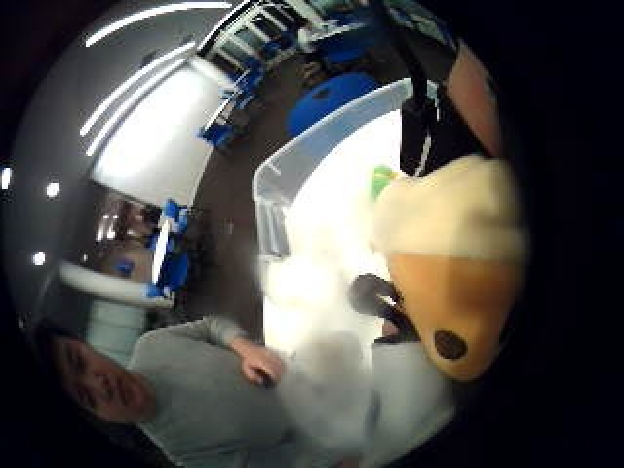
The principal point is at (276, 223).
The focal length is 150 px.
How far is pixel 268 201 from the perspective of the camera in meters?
0.294

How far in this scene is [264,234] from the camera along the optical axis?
25.0 cm

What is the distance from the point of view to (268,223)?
26.9 cm

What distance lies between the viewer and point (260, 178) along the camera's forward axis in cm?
29.9
